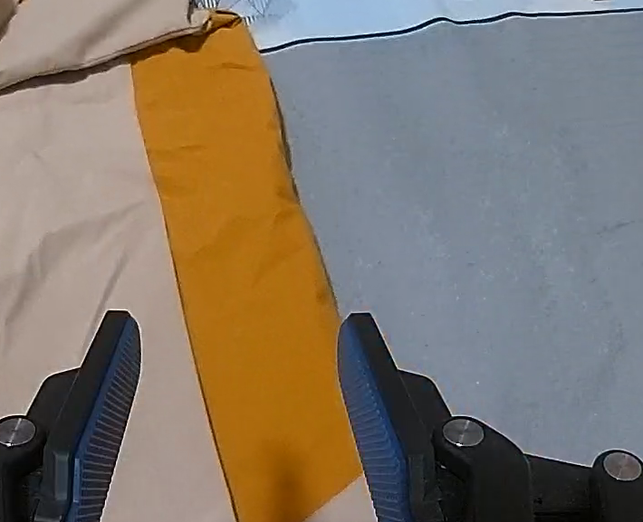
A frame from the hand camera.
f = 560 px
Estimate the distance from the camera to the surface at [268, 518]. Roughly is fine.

That's 220 millimeters.

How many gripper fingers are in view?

two

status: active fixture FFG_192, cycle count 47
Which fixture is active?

FFG_192

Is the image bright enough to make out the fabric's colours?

Yes, the lighting is bright enough to see the colours clearly.

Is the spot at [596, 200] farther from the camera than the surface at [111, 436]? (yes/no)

Yes.

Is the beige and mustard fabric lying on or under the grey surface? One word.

on

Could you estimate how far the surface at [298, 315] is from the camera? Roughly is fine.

Close to 259 millimeters.

